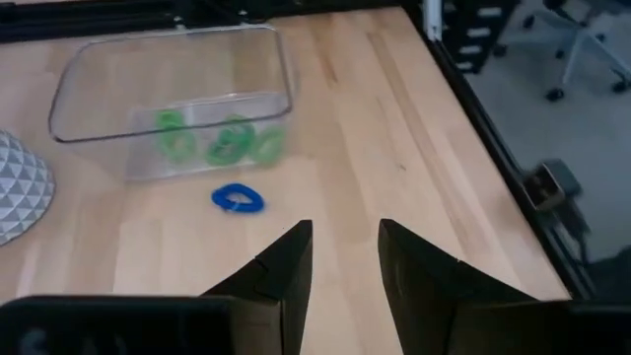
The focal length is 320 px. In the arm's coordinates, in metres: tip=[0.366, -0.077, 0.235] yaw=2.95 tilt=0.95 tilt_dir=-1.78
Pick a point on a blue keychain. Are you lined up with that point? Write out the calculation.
Blue keychain: at (233, 188)
Where the gripper would land if it went straight down: (323, 342)
Offset right in the picture ≈ -0.108 m
Offset up in the picture ≈ 0.167 m
Picture right, in the arm's axes = (cos(yaw), sin(yaw)) = (cos(2.95), sin(2.95)) = (-0.982, 0.190)
Picture up, in the arm's axes = (-sin(yaw), cos(yaw)) = (-0.190, -0.982)
Move = offset right × picture right + offset up × picture up = -0.108 × (-0.982, 0.190) + 0.167 × (-0.190, -0.982) = (0.074, -0.185) m
Goal = tip + move = (0.366, -0.077) + (0.074, -0.185) = (0.440, -0.262) m
Length of the move = √(0.074² + (-0.185)²) = 0.199 m
Lined up (within 0.02 m)? 0.199 ≥ 0.02, so no
